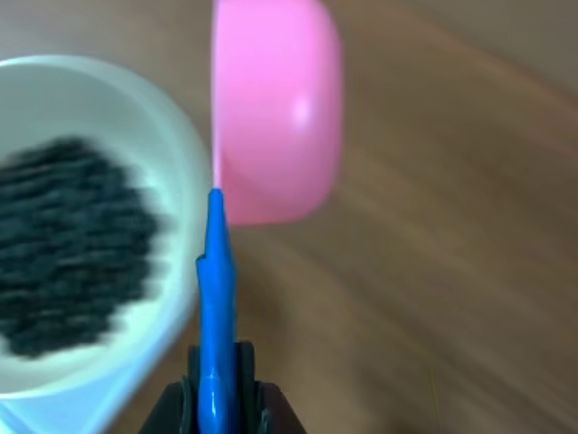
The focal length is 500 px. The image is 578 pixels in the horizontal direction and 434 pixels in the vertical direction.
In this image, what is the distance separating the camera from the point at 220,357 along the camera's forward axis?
0.082 metres

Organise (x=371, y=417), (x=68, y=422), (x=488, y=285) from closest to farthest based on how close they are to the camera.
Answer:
(x=68, y=422) < (x=371, y=417) < (x=488, y=285)

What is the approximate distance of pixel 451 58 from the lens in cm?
41.7

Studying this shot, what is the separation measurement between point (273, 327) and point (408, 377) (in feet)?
0.290

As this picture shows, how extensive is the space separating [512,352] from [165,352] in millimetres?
219

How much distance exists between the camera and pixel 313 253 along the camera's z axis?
341 millimetres

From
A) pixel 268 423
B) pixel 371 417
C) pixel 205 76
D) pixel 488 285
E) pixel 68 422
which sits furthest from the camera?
pixel 205 76

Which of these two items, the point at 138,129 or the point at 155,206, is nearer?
the point at 138,129

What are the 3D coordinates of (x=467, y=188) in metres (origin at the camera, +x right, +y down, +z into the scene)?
(0.125, -0.020, 0.375)

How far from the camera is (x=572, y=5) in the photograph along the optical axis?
14.34 inches

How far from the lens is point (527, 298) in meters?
0.352

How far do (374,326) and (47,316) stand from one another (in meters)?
0.198

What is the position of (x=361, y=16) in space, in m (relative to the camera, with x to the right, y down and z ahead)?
(0.058, -0.163, 0.420)

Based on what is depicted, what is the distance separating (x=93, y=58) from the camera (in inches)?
14.68

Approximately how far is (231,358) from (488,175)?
0.338 metres

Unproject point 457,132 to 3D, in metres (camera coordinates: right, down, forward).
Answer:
(0.124, -0.063, 0.391)

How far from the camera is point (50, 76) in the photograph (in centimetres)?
25.3

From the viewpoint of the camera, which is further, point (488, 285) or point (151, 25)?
point (151, 25)

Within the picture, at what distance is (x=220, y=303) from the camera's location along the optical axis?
0.089m

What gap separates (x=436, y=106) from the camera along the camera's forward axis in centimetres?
39.8

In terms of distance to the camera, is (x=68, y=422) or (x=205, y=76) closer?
(x=68, y=422)

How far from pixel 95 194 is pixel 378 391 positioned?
0.679ft

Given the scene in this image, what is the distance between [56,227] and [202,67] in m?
0.181
